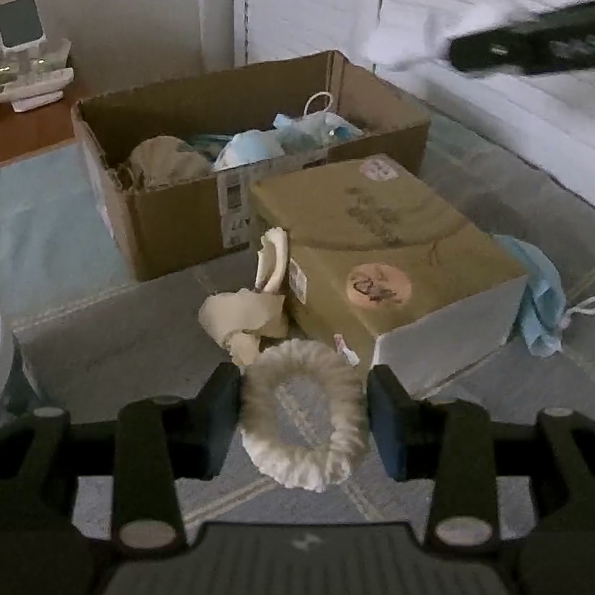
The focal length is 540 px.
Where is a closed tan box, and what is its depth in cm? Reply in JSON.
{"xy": [384, 255], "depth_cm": 25.3}
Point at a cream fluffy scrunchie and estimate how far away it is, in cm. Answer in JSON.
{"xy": [305, 432], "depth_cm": 24.6}
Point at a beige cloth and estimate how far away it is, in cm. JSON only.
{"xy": [161, 161], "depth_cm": 35.1}
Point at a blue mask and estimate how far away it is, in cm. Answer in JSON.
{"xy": [547, 302], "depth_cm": 27.6}
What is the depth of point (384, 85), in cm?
40.2
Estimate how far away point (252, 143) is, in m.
0.334
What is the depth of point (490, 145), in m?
0.463
